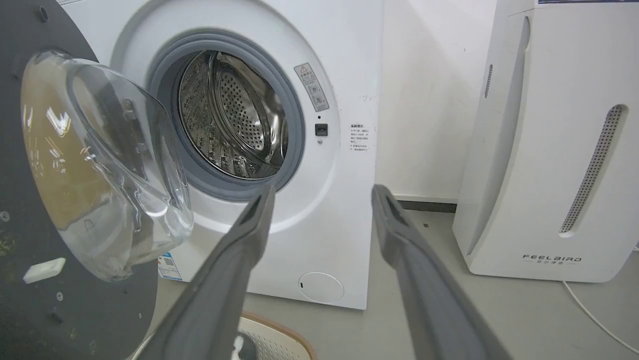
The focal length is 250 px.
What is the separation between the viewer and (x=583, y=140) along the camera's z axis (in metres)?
0.463

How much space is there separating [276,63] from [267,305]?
1.946 feet

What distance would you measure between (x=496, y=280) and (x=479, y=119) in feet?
1.512

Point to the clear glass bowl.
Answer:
(100, 165)

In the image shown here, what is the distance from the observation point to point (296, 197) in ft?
1.683

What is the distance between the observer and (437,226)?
91.7 centimetres

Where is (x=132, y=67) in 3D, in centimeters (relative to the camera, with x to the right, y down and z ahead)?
(-36.5, -21.6, 46.4)

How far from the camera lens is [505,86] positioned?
1.682ft

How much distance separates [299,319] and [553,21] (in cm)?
81.0

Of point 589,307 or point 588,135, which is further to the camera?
point 589,307

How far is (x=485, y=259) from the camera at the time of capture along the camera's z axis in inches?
26.24

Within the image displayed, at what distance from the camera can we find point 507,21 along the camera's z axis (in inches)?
19.72

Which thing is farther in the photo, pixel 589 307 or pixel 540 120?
pixel 589 307

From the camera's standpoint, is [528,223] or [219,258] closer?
[219,258]

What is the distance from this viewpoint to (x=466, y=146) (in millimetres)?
858

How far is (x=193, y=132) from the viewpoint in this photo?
63.8 centimetres

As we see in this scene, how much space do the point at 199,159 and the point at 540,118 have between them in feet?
2.451

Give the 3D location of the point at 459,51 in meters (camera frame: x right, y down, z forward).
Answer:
(0.432, -0.390, 0.747)
